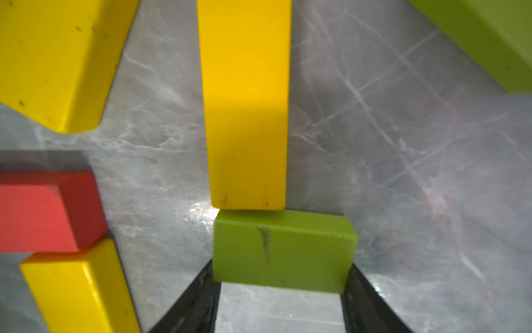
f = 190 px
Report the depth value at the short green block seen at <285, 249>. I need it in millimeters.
75mm.
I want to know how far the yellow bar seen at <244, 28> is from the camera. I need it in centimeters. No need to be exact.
6cm.
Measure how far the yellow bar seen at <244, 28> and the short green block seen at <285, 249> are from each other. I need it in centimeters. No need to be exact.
7cm.
